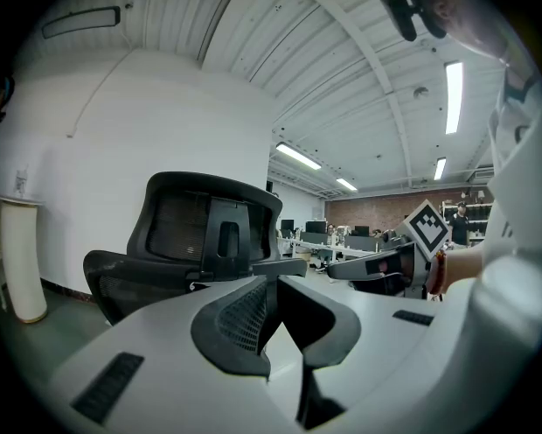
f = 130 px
[request] Distance of pixel [253, 108] relative to pixel [212, 115]? Measure in m. Number only.
[reply] 0.58
[request] i need the depth for pixel [269, 92]
Measure in m. Number only.
[reply] 1.47
[request] Please determine whether pixel [268, 108] is closer to the camera than pixel [300, 122]. Reply YES or NO.
[reply] YES
[request] farther from camera: pixel [314, 267] than pixel [253, 108]? Reply YES or NO.
[reply] YES
[request] From pixel [292, 100], how far is pixel [268, 108]? Measure in m. Number only.
[reply] 0.45
[request] distance from camera to pixel [212, 115]? Measure in m. Number only.
[reply] 1.11
[request] Say the depth of pixel [292, 100]. Measure in m. Number only.
[reply] 1.58
[request] So how far is pixel [269, 92] from pixel [300, 122]? Measure in m. Number only.
[reply] 0.80
